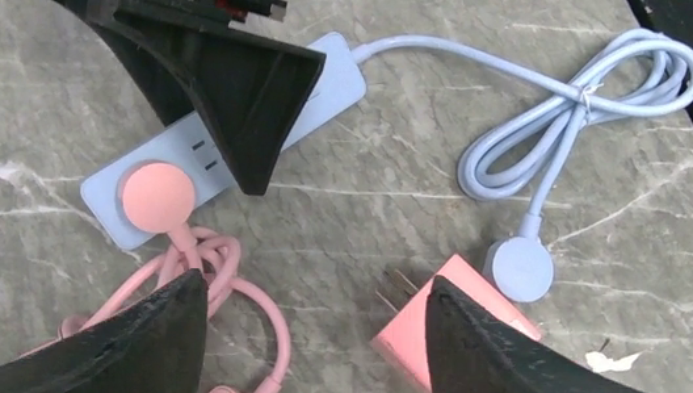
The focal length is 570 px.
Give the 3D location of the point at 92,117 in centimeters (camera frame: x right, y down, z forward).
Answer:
(-16.4, -5.1, 36.5)

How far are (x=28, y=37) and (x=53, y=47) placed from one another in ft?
0.063

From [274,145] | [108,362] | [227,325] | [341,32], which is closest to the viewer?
[108,362]

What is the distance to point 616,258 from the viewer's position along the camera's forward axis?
35.0 cm

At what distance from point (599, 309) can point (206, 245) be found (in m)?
0.236

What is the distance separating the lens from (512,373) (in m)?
0.083

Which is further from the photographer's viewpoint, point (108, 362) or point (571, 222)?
point (571, 222)

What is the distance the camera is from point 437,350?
0.130 m

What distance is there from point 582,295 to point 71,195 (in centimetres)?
31.9

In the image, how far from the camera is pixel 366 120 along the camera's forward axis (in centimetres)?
37.1

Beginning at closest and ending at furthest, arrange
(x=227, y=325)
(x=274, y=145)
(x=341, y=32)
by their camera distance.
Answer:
(x=274, y=145) → (x=227, y=325) → (x=341, y=32)

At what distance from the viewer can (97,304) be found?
32.9 cm

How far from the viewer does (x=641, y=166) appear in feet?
1.211

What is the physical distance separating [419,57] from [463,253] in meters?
0.136

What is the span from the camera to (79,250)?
338mm

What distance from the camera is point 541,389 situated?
0.250ft

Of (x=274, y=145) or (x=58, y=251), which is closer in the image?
(x=274, y=145)

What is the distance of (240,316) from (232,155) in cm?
10.8

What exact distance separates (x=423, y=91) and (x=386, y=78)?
2.6 centimetres

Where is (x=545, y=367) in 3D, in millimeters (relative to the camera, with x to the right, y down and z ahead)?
(31, 26, 87)

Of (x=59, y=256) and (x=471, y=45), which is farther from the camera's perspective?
(x=471, y=45)

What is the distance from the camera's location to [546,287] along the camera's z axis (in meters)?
0.315

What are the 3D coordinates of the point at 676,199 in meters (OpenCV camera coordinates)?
(0.211, 0.002, 0.363)
